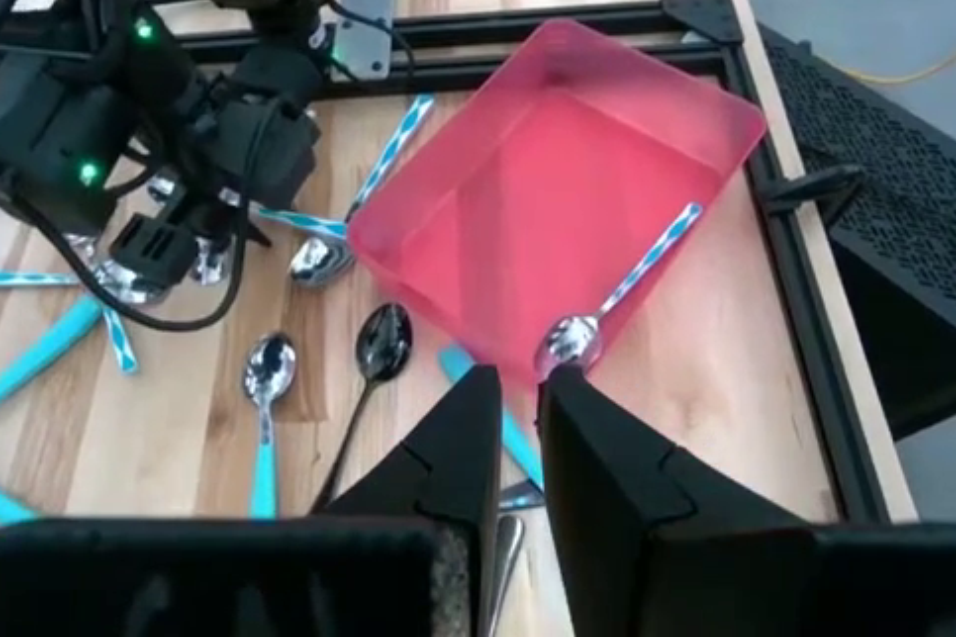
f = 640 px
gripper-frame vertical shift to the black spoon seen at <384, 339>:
down: 13.4 centimeters
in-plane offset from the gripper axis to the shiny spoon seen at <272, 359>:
left: 14.0 centimeters and down: 15.0 centimeters
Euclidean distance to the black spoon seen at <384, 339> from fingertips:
33.7 centimeters
